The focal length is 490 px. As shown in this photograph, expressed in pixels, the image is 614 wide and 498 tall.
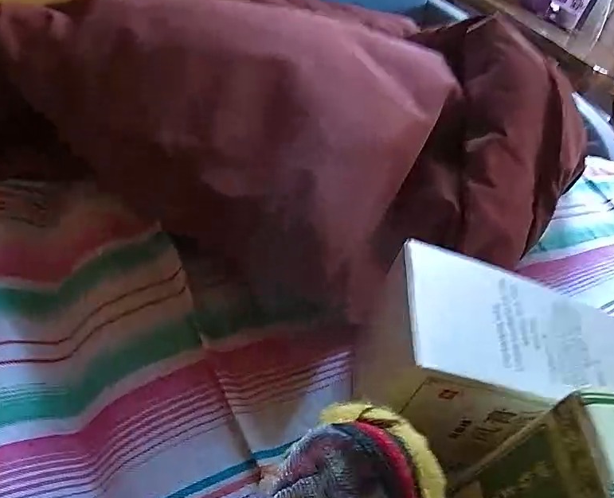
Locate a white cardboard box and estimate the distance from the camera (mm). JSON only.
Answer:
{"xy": [494, 331], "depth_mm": 135}

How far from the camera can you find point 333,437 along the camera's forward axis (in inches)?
3.84

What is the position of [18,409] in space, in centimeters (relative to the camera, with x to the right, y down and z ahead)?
(-9.5, 4.6, 13.4)

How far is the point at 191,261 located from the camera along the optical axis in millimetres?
187

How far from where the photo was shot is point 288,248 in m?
0.163

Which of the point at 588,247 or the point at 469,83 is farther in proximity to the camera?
the point at 588,247

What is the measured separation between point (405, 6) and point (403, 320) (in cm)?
73.0

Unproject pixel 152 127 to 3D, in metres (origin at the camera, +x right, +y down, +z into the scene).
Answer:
(-0.055, -0.047, 0.170)

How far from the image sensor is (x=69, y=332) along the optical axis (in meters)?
0.161

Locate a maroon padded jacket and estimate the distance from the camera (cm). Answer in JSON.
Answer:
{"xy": [231, 124], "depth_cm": 16.7}

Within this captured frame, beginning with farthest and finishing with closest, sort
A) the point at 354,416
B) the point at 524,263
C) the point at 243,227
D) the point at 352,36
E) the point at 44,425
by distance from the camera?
the point at 524,263, the point at 352,36, the point at 243,227, the point at 44,425, the point at 354,416

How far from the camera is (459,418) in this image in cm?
13.1

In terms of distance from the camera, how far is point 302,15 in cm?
21.3

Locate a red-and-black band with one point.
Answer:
(404, 481)

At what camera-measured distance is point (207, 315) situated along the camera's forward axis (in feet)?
0.562

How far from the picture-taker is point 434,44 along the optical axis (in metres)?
0.287

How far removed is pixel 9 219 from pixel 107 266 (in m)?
0.059

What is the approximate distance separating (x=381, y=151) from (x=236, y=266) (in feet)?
0.224

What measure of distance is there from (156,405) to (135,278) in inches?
2.11

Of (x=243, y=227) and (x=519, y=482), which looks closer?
(x=519, y=482)

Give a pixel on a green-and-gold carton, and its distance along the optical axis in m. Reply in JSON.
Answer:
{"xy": [557, 473], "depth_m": 0.095}
